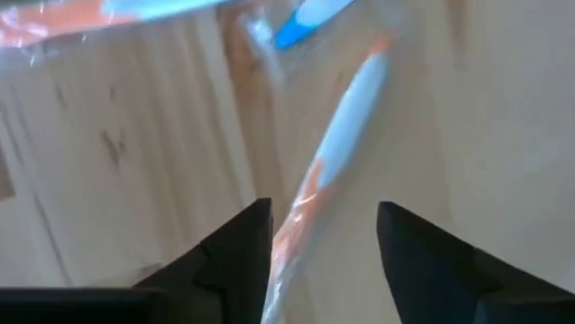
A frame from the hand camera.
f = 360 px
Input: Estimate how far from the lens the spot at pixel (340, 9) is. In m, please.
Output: 0.15
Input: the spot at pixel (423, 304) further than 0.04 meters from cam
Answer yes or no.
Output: Yes
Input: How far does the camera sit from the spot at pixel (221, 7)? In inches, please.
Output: 6
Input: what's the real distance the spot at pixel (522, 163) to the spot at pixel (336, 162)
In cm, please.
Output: 10
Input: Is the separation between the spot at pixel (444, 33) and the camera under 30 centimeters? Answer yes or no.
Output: Yes
